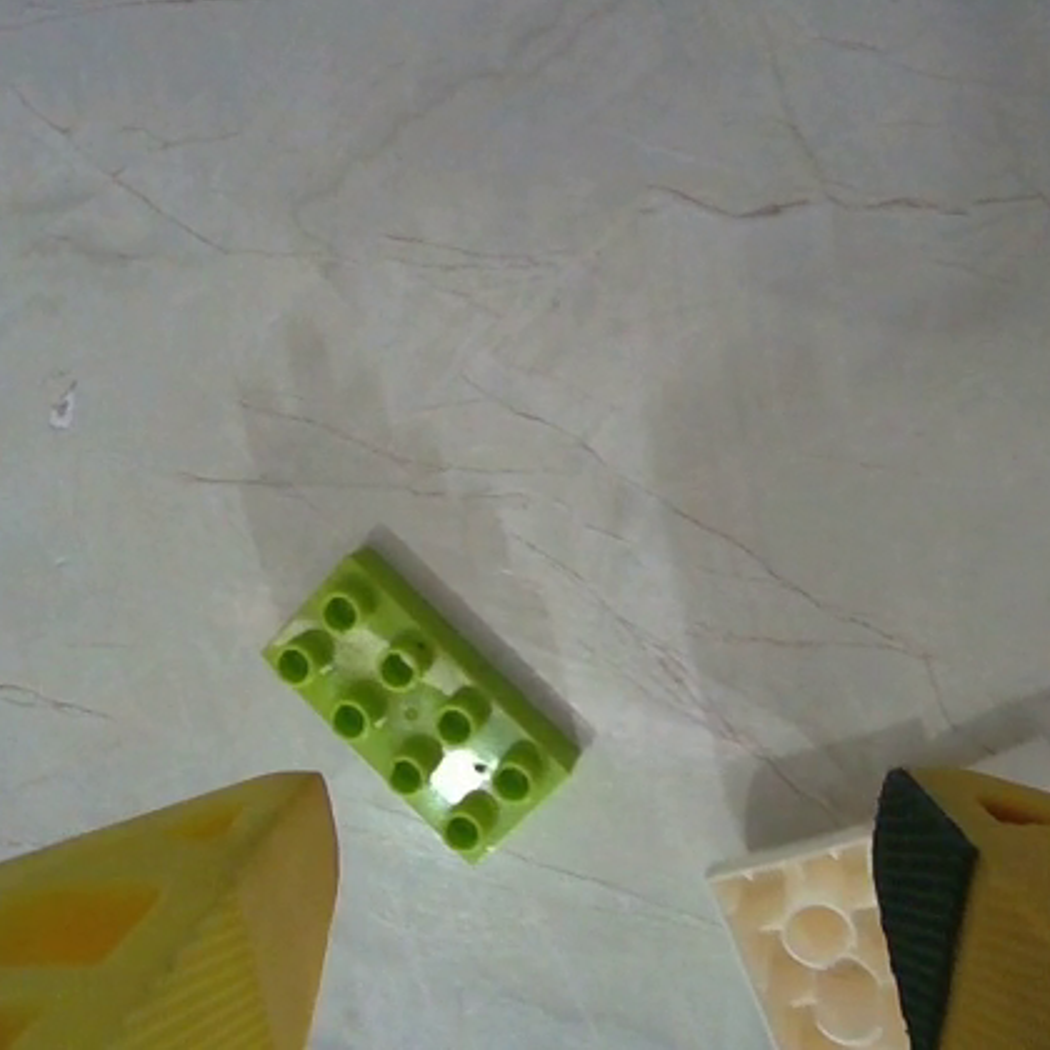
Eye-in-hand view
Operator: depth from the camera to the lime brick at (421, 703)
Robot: 200 millimeters
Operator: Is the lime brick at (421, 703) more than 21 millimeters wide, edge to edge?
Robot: Yes
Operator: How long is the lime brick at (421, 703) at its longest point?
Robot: 61 millimeters
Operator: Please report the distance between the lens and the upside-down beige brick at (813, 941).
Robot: 178 millimeters
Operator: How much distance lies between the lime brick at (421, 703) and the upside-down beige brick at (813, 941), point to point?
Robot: 87 millimeters
